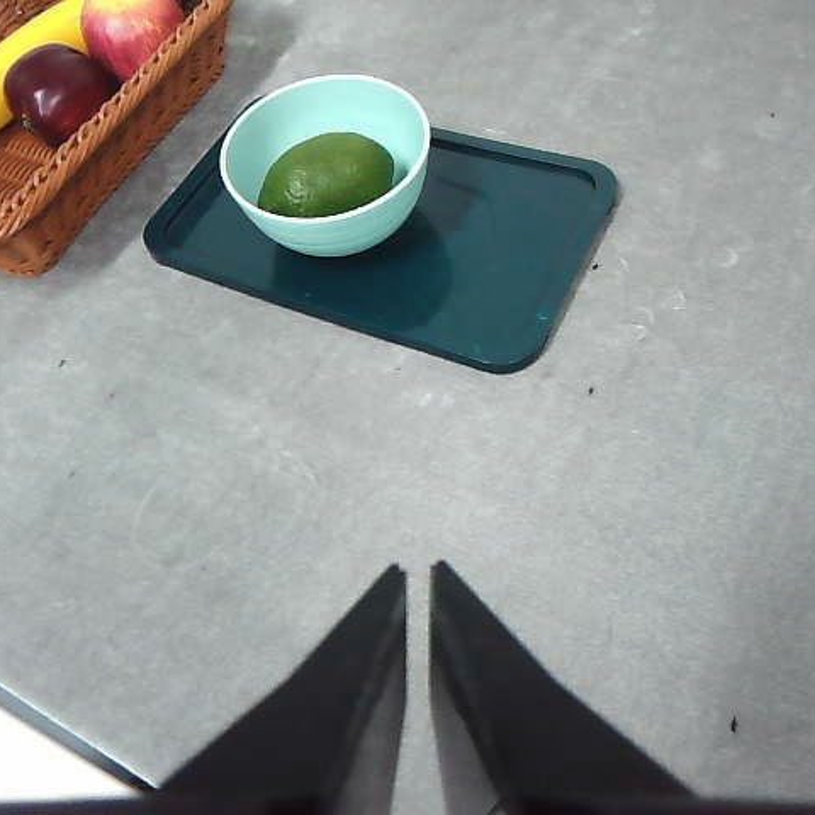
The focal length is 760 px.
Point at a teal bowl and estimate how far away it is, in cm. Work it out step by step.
Position in the image: (350, 214)
Opposite edges: (219, 166), (427, 166)
Span in the image = 427 − 219 = 208 px
Real span ≈ 11.5 cm
Distance from the camera = focal length × real span / span in the image = 760 × 11.5 / 208 = 42.0 cm
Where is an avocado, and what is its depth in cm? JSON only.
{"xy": [328, 175], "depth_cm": 42.7}
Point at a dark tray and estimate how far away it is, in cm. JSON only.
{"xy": [511, 253], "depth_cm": 44.8}
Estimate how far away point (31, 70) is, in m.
0.497
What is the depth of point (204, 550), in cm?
37.4
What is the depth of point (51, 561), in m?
0.380
